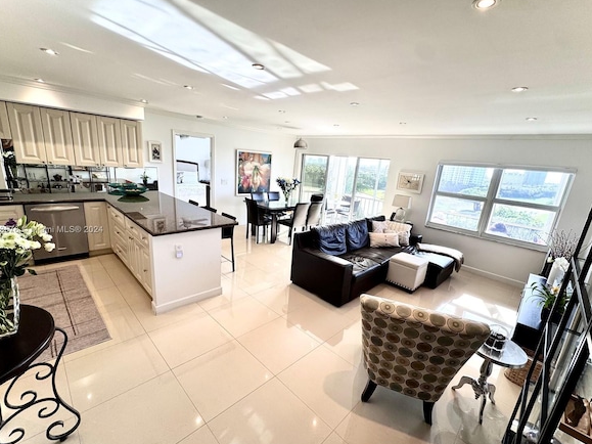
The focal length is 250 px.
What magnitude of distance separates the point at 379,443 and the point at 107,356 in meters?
2.30

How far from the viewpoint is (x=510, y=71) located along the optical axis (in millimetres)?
1802

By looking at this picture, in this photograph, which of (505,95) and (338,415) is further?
(505,95)

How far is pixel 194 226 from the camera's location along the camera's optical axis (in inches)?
114

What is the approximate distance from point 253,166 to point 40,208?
4253mm

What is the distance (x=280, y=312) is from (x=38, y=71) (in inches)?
147

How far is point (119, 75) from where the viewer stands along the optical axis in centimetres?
274

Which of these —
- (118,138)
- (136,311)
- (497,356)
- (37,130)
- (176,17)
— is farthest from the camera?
(118,138)

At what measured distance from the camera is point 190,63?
7.38 feet

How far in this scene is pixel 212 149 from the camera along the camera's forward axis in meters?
6.08

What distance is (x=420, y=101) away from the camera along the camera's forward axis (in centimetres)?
279

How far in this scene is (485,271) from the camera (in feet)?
15.2

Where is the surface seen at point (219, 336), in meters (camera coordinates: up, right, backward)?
(-1.17, -0.78, -2.57)

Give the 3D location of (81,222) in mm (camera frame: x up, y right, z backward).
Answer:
(-20, -3296, -3971)

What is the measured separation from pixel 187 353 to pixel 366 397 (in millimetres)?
1602

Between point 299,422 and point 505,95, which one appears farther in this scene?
point 505,95

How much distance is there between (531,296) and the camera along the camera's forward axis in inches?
114

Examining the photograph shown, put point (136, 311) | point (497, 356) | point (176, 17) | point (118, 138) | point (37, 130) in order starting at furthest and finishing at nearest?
point (118, 138)
point (37, 130)
point (136, 311)
point (497, 356)
point (176, 17)

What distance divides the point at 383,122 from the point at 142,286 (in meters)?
4.33

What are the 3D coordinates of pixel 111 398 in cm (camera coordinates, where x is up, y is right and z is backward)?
(-130, -135, -184)

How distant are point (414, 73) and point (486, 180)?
370 centimetres

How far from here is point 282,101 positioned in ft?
11.0

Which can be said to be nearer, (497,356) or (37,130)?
(497,356)
